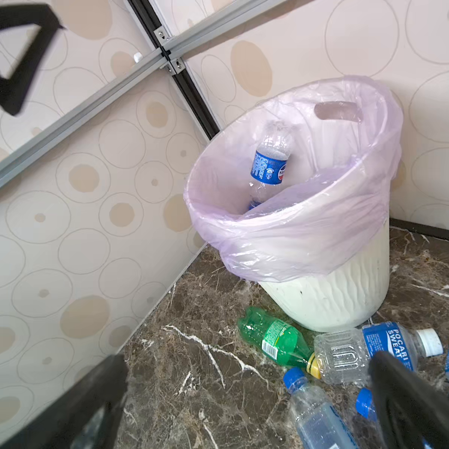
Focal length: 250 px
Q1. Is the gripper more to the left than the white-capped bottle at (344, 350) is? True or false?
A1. true

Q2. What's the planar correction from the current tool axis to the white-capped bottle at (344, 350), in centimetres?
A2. The alignment correction needed for the white-capped bottle at (344, 350) in the end effector's frame is 13.8 centimetres to the right and 22.1 centimetres down.

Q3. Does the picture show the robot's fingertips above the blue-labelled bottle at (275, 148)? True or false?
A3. False.

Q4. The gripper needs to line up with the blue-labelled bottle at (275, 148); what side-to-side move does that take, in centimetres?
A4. For the blue-labelled bottle at (275, 148): 5.3 centimetres to the right.

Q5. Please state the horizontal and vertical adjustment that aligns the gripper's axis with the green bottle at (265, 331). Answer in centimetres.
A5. To line the gripper up with the green bottle at (265, 331) in its own frame, it should move 3.1 centimetres to the right and 25.6 centimetres down.

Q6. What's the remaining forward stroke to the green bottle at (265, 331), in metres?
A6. 0.239 metres forward.

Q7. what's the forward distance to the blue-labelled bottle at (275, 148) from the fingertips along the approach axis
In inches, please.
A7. Around 15.9 inches forward.

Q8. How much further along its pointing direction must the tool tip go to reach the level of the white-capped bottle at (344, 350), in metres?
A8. The white-capped bottle at (344, 350) is 0.177 metres ahead.

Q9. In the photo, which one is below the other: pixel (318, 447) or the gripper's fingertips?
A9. In the photo, pixel (318, 447) is below the gripper's fingertips.

